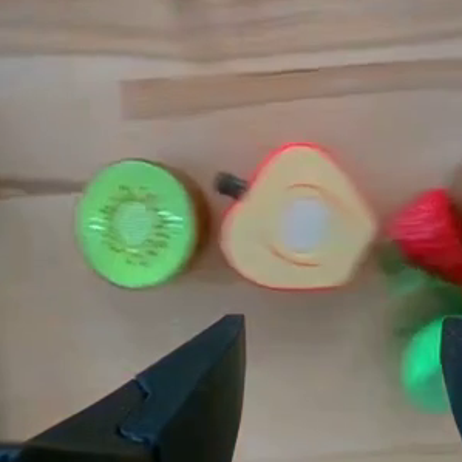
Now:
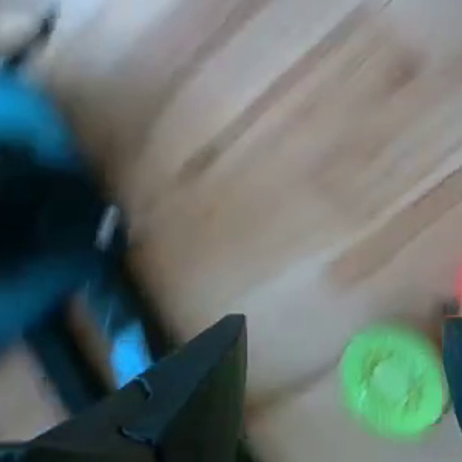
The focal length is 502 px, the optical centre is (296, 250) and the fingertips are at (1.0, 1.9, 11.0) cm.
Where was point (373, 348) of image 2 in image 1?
[130, 185]
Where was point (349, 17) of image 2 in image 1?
out of view
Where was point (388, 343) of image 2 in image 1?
[148, 187]
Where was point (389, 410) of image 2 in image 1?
[117, 252]
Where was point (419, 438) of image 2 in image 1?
[132, 297]
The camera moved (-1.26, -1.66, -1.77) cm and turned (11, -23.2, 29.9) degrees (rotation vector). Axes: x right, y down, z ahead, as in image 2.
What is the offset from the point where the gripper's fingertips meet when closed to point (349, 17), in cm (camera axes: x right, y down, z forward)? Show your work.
Same point in image 1: out of view, so can't triangulate
Estimated depth ≈ 23.1 cm
Right of the camera = (x − centre x) × depth ÷ focal length = (349 − 296) × 23.1 ÷ 502 = 2.4 cm
Down from the camera = (y − centre y) × depth ÷ focal length = (17 − 250) × 23.1 ÷ 502 = -10.7 cm
Offset = (right, down, depth) − fingertips = (2.4, -10.7, 23.1) − (1.0, 1.9, 11.0) = (1.4, -12.6, 12.1) cm
Between the fingers? no
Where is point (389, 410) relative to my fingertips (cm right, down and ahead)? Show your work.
Same point in image 1: (117, 252)
Lens distortion: small
Without the rotation = (117, 252) rotated by (-11, 23.2, -29.9) degrees = (366, 380)
Shift in y = 380 − 410 = -30 px
Pixels from centre = 380 − 250 = 130 px
Depth = (focal length × move down − pixels from centre × move ahead) ÷ shift = (502 × (-1.66) − 130 × (-1.77)) ÷ (-30) = (-833.32 − (-230.1)) ÷ (-30) = -603.22 ÷ (-30) = 20.1 cm
Right of the camera = (x − centre x) × depth ÷ focal length = (389 − 296) × 20.1 ÷ 502 = 3.7 cm
Down from the camera = (y − centre y) × depth ÷ focal length = (410 − 250) × 20.1 ÷ 502 = 6.4 cm
Offset = (right, down, depth) − fingertips = (3.7, 6.4, 20.1) − (1.0, 1.9, 11.0) = (2.7, 4.5, 9.1) cm
Between the fingers? no
